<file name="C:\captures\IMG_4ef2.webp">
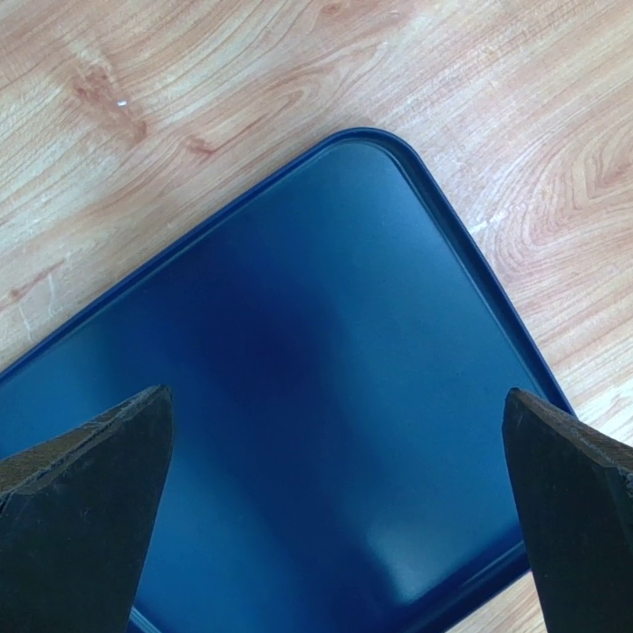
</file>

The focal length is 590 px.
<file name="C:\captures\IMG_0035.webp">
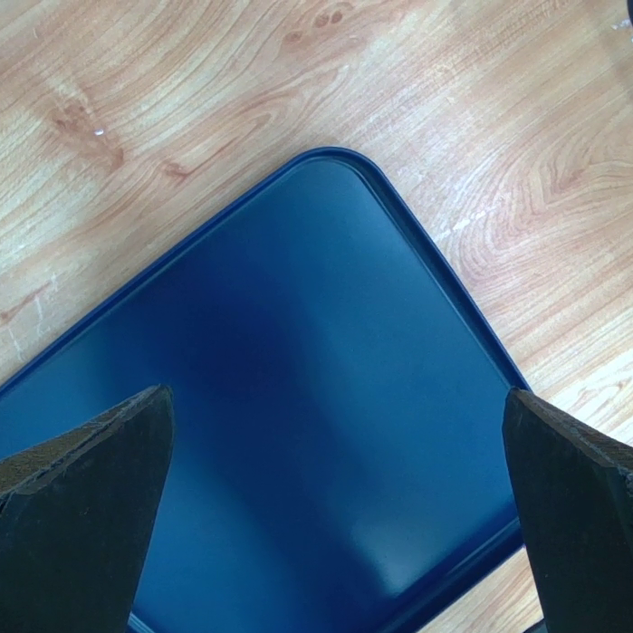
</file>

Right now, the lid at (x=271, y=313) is 7.7 cm from the gripper tips.
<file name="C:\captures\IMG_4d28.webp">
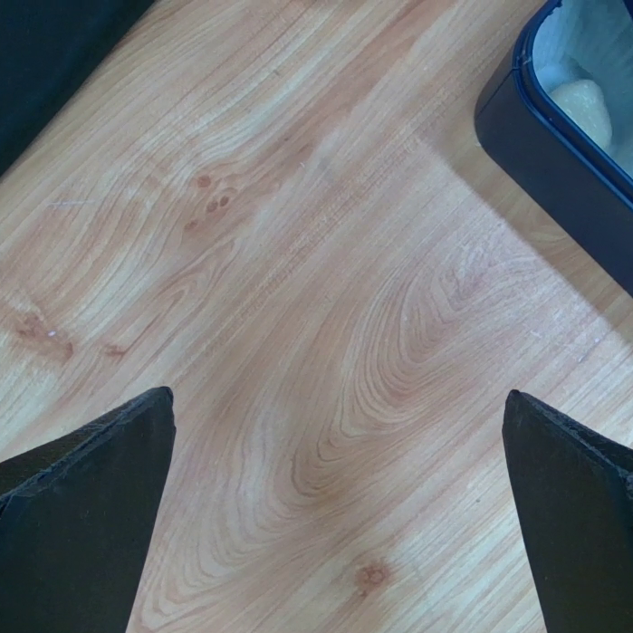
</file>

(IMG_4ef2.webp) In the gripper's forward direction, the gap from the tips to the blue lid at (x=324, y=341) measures 5.2 cm.
